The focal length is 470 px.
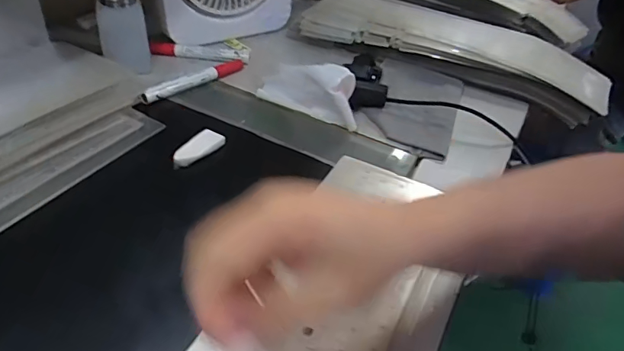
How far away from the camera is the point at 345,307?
0.710ft

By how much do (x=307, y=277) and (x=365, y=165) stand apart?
10.35 inches

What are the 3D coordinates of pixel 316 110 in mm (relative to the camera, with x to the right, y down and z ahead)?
(6, -77, 554)

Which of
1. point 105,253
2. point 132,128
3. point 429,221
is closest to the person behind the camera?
point 429,221

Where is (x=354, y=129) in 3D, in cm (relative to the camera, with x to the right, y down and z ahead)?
(4.8, -5.3, 53.7)

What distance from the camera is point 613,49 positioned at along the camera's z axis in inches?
42.26

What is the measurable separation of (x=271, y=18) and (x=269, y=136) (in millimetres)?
276

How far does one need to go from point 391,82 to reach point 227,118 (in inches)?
9.42

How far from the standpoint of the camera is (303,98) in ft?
1.83

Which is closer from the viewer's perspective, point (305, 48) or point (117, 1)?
point (117, 1)

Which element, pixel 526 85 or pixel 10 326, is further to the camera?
pixel 526 85

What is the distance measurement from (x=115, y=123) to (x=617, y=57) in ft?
3.66

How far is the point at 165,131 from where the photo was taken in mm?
520

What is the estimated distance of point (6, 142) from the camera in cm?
39.6

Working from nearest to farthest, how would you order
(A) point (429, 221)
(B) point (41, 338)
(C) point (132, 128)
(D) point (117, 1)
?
(A) point (429, 221)
(B) point (41, 338)
(C) point (132, 128)
(D) point (117, 1)

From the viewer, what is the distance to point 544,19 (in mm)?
803

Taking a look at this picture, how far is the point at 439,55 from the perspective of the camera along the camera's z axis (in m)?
0.64

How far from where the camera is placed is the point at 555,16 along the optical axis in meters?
0.83

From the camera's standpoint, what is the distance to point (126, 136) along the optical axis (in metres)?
0.48

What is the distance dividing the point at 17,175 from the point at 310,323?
0.32 m

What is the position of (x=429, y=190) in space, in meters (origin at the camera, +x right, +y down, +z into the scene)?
(0.112, 0.014, 0.447)

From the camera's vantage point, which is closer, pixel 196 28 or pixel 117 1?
pixel 117 1

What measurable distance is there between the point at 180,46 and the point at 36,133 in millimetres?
261
